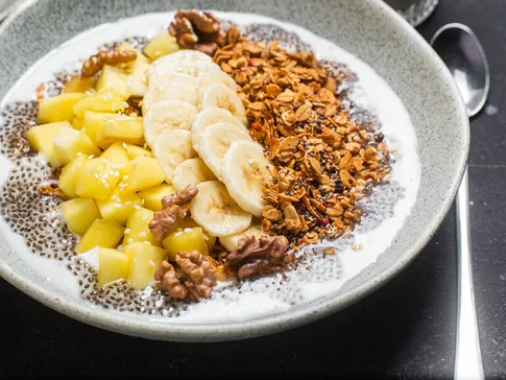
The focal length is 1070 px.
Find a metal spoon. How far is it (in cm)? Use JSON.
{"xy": [474, 95], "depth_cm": 48.5}
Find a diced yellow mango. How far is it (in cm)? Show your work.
Position in the image: (100, 102)
Edges: (73, 108), (122, 98)
Size in the image = sqrt((122 - 73)^2 + (108 - 98)^2) = 50 px
True size: about 2.1 cm
Depth = focal length * true size / size in the image = 1070 * 2.1 / 50 = 44.9 cm
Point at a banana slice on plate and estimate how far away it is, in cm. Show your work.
Position in the image: (246, 174)
Edges: (241, 141), (256, 216)
Size in the image = sqrt((256 - 241)^2 + (216 - 141)^2) = 76 px
True size: about 3.0 cm
Depth = focal length * true size / size in the image = 1070 * 3.0 / 76 = 42.2 cm
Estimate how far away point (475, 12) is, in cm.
53.8
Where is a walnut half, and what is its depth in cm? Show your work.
Position in the image: (258, 256)
Edges: (226, 265), (287, 246)
Size in the image = sqrt((287 - 226)^2 + (265 - 246)^2) = 64 px
True size: about 2.3 cm
Depth = focal length * true size / size in the image = 1070 * 2.3 / 64 = 38.5 cm
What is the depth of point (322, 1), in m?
0.490
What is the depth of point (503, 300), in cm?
41.5
